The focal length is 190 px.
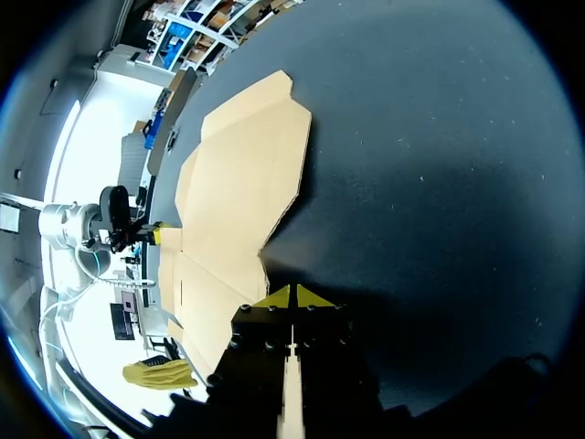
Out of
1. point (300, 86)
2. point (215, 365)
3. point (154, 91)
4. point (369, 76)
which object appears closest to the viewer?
point (369, 76)

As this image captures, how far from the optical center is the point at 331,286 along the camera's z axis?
0.329 feet

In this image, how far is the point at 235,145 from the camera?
0.623 feet

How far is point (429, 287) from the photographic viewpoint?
6.7 centimetres

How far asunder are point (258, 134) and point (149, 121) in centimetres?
243.0

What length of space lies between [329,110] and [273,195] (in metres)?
0.073

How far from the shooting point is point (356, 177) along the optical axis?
100 mm

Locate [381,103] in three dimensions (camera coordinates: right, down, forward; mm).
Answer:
(52, -70, 92)

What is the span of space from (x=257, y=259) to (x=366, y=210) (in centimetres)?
8.8

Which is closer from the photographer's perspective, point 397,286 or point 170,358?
point 397,286

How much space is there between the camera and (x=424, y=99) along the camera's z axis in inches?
2.91

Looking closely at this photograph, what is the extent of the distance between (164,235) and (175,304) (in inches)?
5.22

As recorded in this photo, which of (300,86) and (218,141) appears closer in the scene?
(300,86)

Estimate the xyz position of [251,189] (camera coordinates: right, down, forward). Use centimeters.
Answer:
(-3.5, -2.5, 15.6)

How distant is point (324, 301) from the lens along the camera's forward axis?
8.4 cm

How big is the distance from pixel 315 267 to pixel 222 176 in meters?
0.147

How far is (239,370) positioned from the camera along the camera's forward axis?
50 millimetres

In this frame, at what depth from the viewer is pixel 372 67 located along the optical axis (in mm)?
96

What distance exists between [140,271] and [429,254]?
64.12 inches

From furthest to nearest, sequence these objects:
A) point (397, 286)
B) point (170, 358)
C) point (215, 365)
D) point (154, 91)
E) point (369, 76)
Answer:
point (154, 91)
point (170, 358)
point (215, 365)
point (369, 76)
point (397, 286)

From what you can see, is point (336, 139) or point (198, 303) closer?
point (336, 139)

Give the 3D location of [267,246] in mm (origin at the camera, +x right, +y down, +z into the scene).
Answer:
(-20, 19, 138)

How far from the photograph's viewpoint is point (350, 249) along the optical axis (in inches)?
3.81
